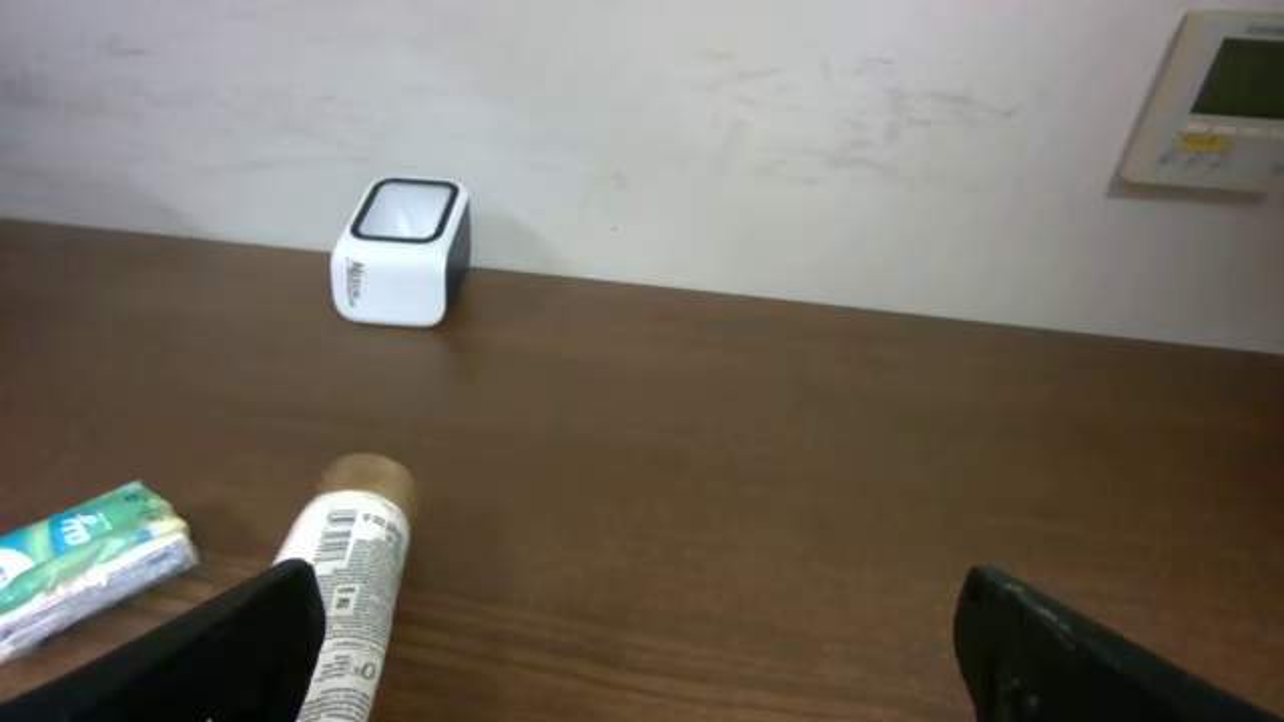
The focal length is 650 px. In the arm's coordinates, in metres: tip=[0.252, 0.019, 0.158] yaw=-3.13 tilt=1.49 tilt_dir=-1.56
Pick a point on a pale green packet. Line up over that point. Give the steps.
Pale green packet: at (87, 558)
Going straight down, the gripper lands: below the picture
Gap right in the picture ≈ -0.223 m
Gap up in the picture ≈ 0.126 m
Picture right, in the arm's axes = (cos(yaw), sin(yaw)) = (cos(-3.13), sin(-3.13)) = (-1.000, -0.012)
Picture up, in the arm's axes = (-sin(yaw), cos(yaw)) = (0.012, -1.000)
Move = gap right · picture right + gap up · picture up = -0.223 · (-1.000, -0.012) + 0.126 · (0.012, -1.000) = (0.225, -0.123) m
Goal = tip + move = (0.252, 0.019) + (0.225, -0.123) = (0.477, -0.104) m
Length of the move = √(0.225² + (-0.123)²) = 0.256 m
Already lined up (within 0.02 m)? 0.256 ≥ 0.02, so no
